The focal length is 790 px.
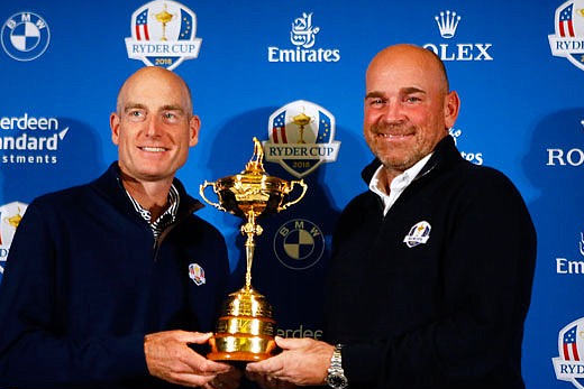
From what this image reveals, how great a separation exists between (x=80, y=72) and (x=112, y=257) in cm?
105

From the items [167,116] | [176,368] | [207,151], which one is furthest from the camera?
[207,151]

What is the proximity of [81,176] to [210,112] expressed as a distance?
558mm

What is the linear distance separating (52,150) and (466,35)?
1643 millimetres

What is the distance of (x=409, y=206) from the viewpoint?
2.28 m

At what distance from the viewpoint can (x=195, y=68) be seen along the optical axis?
305cm

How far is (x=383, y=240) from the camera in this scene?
2.26 metres

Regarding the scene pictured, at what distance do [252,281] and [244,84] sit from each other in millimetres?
755

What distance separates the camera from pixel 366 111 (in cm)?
247

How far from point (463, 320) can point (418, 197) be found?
405 mm

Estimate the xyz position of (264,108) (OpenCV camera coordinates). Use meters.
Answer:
(-0.10, -0.33, 3.01)

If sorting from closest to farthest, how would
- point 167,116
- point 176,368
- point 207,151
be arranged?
point 176,368 < point 167,116 < point 207,151

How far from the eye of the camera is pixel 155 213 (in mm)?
2530

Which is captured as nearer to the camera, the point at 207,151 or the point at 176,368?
the point at 176,368

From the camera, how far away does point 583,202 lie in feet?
9.25

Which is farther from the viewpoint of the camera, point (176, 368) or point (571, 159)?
point (571, 159)

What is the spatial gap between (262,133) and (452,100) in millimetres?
818

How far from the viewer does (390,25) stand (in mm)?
2972

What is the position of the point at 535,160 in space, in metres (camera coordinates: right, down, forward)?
(0.88, -0.12, 2.85)

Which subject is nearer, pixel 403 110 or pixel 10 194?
pixel 403 110

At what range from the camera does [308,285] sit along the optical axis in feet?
9.64

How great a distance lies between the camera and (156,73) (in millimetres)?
2536

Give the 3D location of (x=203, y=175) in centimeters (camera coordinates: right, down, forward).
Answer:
(-34, -7, 301)
